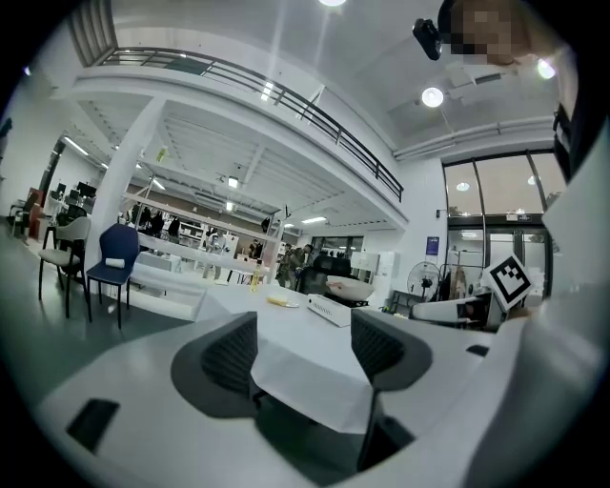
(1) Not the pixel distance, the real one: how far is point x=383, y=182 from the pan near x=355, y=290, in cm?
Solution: 353.9 centimetres
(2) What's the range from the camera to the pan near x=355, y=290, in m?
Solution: Somewhere near 0.721 metres.
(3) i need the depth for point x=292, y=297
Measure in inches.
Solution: The depth is 37.1 inches.
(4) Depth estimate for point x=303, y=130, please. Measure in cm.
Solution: Estimated at 167.8 centimetres.
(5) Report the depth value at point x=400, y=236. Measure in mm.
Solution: The camera is 3554 millimetres from point x=400, y=236.
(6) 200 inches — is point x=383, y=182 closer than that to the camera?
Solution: yep
